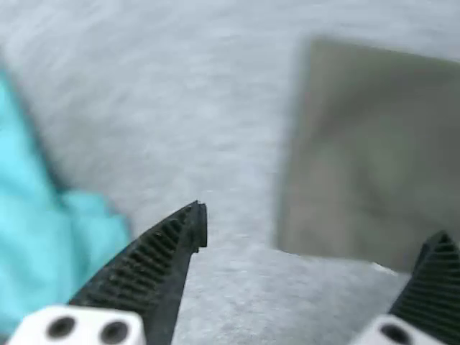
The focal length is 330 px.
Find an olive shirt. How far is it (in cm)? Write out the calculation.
Location: (366, 154)
Edge pixels: (361, 259), (396, 51)
Size in the image = √((396 − 361)² + (259 − 51)²) = 211 px
Real size ≈ 15.8 cm
Distance from the camera = focal length × real size / size in the image = 330 × 15.8 / 211 = 24.7 cm
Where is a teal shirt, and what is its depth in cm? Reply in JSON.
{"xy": [43, 238], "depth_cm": 24.9}
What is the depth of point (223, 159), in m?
0.25
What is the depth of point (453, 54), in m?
0.23
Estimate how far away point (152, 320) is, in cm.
8.0
